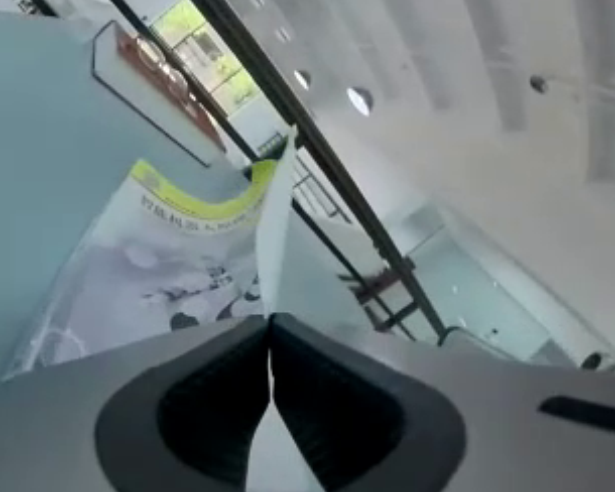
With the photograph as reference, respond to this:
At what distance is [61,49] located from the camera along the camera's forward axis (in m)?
0.265

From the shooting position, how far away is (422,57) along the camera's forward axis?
4132mm

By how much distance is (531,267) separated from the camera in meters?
3.337

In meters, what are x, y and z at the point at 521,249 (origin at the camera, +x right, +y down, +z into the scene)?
(2.640, 0.140, 3.492)

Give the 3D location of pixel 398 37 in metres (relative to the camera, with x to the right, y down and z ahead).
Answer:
(1.567, -3.261, 4.089)

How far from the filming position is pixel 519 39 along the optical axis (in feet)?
8.441

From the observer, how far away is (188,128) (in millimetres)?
442

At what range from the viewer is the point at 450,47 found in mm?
3521

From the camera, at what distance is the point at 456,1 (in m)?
2.750

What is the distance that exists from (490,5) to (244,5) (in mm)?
4785

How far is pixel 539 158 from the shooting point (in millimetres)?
3673

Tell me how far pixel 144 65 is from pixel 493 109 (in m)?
4.952

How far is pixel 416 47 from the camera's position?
4.031 meters

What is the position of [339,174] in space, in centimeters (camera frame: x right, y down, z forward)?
(12.3, -26.2, 110.8)
